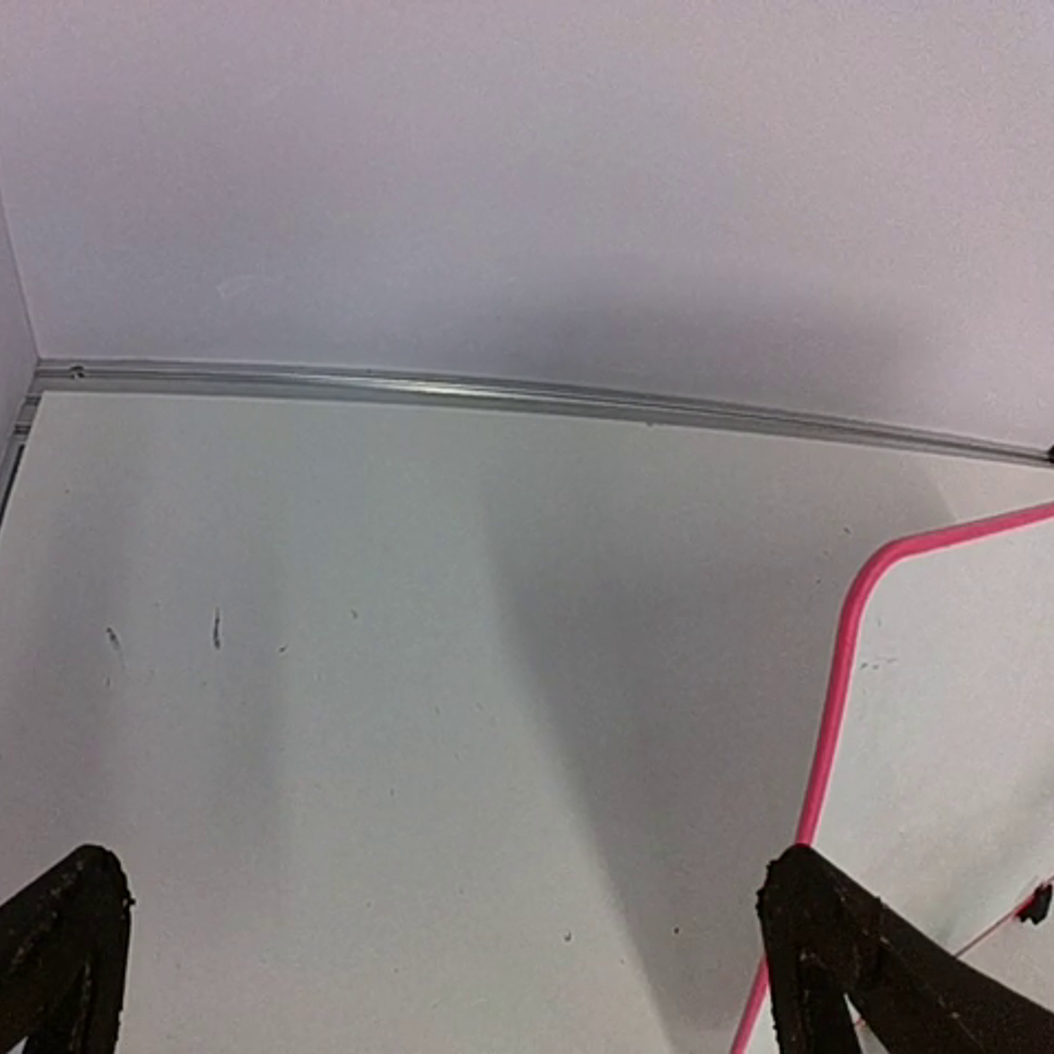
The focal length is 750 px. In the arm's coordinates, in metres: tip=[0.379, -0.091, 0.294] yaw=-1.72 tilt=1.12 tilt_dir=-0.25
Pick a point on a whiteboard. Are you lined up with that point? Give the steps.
Whiteboard: pixel (466, 795)
Where the gripper would land if lowered vertically: (332, 974)
Error right in the image ≈ 0.068 m
Error up in the image ≈ 0.101 m
Image right, in the arm's axes = (cos(yaw), sin(yaw)) = (cos(-1.72), sin(-1.72)) = (-0.149, -0.989)
Image up, in the arm's axes = (-sin(yaw), cos(yaw)) = (0.989, -0.149)
Move = error right × image right + error up × image up = 0.068 × (-0.149, -0.989) + 0.101 × (0.989, -0.149) = (0.090, -0.082) m
New position = tip + move = (0.379, -0.091) + (0.090, -0.082) = (0.469, -0.173) m
Length of the move = √(0.090² + (-0.082)²) = 0.122 m
Lined up (within 0.02 m)? 0.122 ≥ 0.02, so no
